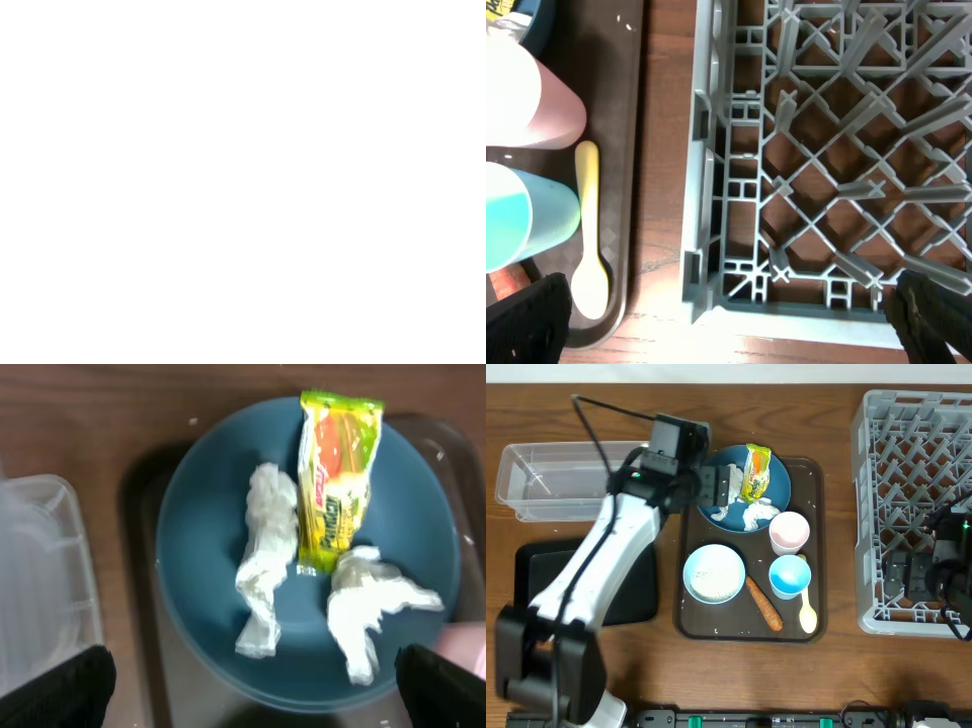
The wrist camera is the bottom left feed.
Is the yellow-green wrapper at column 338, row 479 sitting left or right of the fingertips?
right
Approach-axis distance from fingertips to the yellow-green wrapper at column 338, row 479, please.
163 millimeters
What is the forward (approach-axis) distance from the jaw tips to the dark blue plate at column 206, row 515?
156 millimeters
